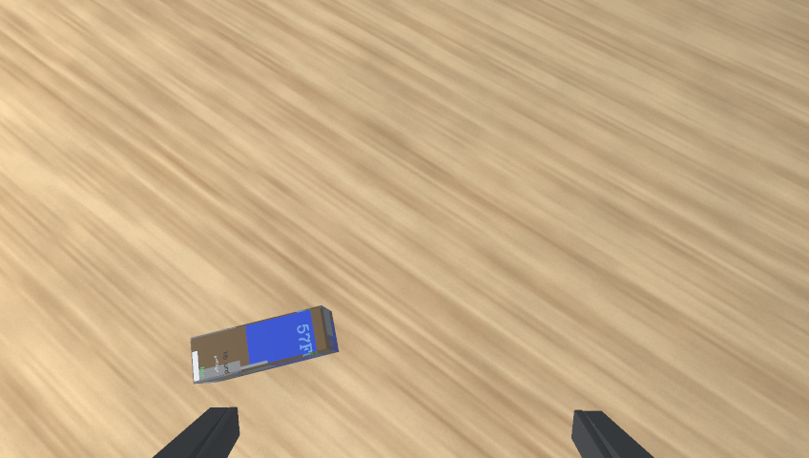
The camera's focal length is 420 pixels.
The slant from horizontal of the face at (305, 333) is 0°.
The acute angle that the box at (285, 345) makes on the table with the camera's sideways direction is 13°.
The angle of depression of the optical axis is 71°.
